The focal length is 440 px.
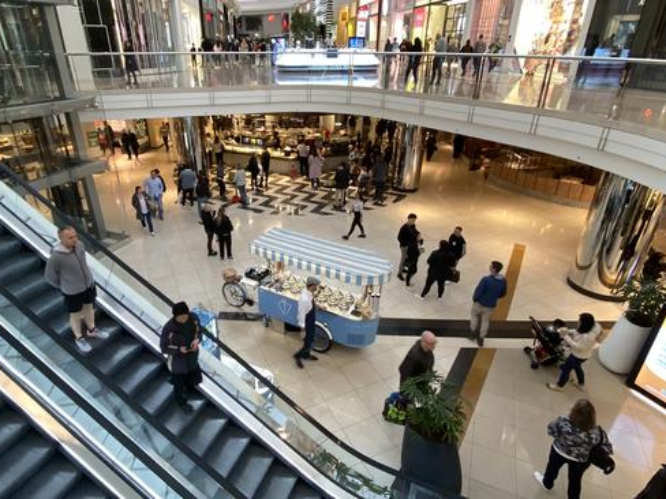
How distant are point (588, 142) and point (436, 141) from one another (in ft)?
42.9

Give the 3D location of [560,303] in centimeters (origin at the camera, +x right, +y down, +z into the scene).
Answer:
(457, 109, 898)

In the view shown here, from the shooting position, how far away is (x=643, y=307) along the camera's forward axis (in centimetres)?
677

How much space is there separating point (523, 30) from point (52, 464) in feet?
60.8

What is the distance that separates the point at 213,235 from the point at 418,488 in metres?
7.45

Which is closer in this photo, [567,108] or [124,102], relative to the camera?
[567,108]

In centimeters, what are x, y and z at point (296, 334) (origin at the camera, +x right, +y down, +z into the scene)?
(-64, 150, 770)

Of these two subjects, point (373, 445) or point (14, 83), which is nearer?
point (373, 445)

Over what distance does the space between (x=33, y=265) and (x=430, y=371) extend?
4917 millimetres

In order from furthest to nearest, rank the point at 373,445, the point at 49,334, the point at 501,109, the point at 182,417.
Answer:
the point at 501,109
the point at 373,445
the point at 182,417
the point at 49,334

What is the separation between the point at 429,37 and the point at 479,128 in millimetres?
15173

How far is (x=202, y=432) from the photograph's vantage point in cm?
461

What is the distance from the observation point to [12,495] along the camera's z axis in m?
3.40

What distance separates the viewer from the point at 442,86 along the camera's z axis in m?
10.9

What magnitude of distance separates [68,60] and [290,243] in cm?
716

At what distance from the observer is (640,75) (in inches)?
300

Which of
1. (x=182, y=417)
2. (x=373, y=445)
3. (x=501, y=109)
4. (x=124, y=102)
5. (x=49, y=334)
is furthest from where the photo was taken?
(x=124, y=102)

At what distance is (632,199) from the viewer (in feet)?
27.9

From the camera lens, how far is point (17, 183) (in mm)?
5601

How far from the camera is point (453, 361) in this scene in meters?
7.24

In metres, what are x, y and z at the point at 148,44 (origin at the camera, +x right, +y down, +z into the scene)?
(-8.41, -9.33, 19.63)

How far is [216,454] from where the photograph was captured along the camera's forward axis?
180 inches

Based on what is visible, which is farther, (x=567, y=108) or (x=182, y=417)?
(x=567, y=108)
